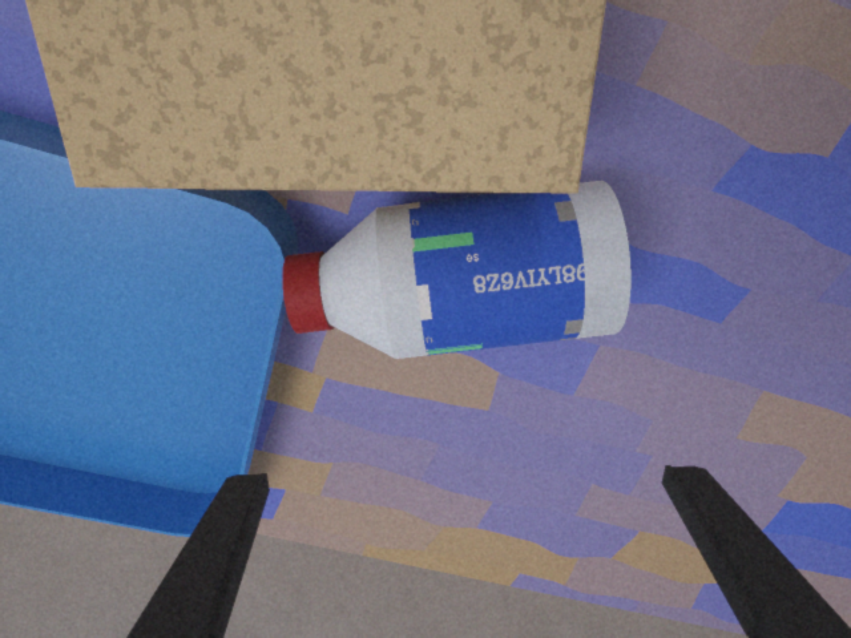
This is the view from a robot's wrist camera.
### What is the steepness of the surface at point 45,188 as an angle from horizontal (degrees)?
0°.

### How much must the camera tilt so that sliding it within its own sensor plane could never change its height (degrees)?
28°.

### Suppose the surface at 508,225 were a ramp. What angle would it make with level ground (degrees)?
55°.

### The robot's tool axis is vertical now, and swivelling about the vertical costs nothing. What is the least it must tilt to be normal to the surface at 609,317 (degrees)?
21°.

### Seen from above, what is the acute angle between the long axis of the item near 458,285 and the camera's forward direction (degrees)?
87°.

